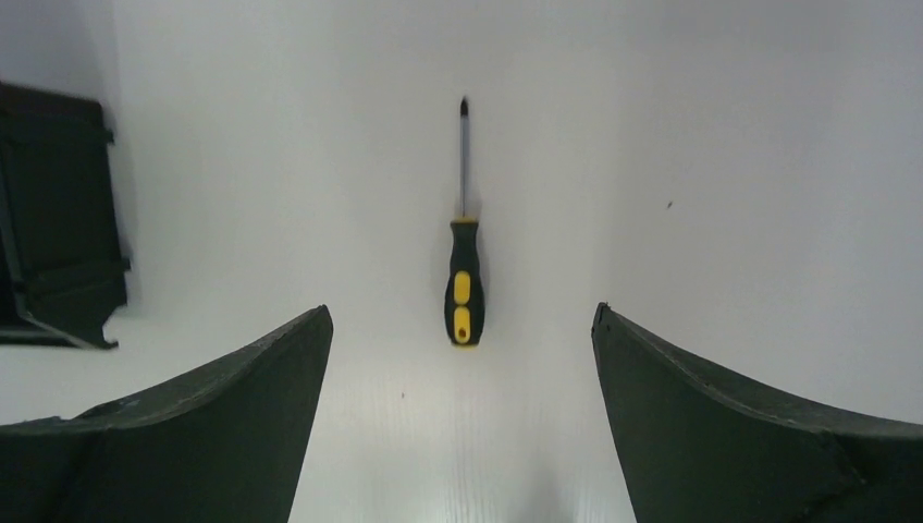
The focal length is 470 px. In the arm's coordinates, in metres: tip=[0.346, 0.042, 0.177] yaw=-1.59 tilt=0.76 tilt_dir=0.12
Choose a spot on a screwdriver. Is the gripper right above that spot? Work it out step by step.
Screwdriver: pixel (463, 277)
Spot straight below the gripper: (493, 254)
Gap right in the image ≈ -0.018 m
Gap up in the image ≈ -0.012 m
Image right, in the arm's axes = (cos(yaw), sin(yaw)) = (cos(-1.59), sin(-1.59)) = (-0.019, -1.000)
Image up, in the arm's axes = (-sin(yaw), cos(yaw)) = (1.000, -0.019)
Move = gap right × image right + gap up × image up = -0.018 × (-0.019, -1.000) + (-0.012) × (1.000, -0.019) = (-0.012, 0.018) m
New position = tip + move = (0.346, 0.042) + (-0.012, 0.018) = (0.334, 0.060) m
Distance to move = √((-0.012)² + 0.018²) = 0.022 m
Lined up (within 0.02 m)? 0.022 ≥ 0.02, so no
